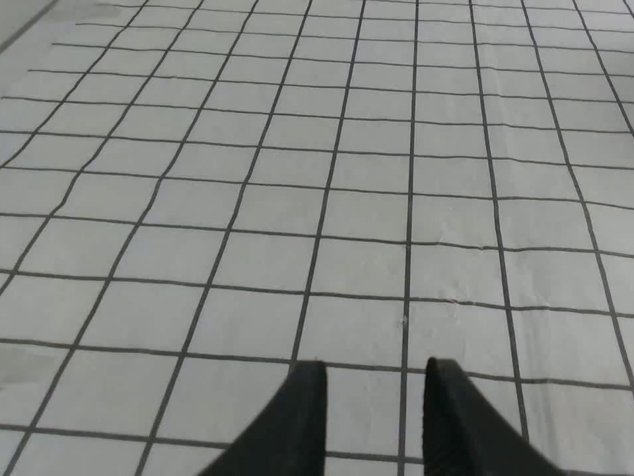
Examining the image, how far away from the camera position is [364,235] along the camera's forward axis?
31.6cm

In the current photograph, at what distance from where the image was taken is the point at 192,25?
0.508 m

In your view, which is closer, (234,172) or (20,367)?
(20,367)

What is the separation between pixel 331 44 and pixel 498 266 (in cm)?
25.9

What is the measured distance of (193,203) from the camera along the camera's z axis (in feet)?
1.119

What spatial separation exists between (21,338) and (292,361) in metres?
0.123

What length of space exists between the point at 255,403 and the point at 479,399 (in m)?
0.166

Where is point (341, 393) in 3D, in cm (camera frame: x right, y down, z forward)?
(1.0, 6.5, 24.6)

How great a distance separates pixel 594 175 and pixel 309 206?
0.562 ft

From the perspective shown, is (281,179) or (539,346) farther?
(281,179)

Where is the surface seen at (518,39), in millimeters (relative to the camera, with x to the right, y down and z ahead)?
(165, -162, 483)

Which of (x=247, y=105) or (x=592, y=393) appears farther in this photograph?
(x=247, y=105)

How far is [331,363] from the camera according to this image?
0.259 metres

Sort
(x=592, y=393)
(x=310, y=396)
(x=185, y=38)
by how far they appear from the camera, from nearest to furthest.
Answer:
(x=310, y=396)
(x=592, y=393)
(x=185, y=38)

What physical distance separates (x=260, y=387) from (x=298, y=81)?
254 millimetres

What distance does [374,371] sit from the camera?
0.254 m

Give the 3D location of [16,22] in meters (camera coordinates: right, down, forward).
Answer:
(-0.246, -0.177, 0.508)

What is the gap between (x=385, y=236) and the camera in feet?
1.036

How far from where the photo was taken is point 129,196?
13.69 inches

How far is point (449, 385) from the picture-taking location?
102 millimetres

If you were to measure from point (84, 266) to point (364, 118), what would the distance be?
0.197 m

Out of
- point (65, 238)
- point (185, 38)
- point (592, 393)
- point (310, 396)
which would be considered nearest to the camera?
point (310, 396)

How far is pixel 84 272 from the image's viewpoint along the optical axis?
304mm
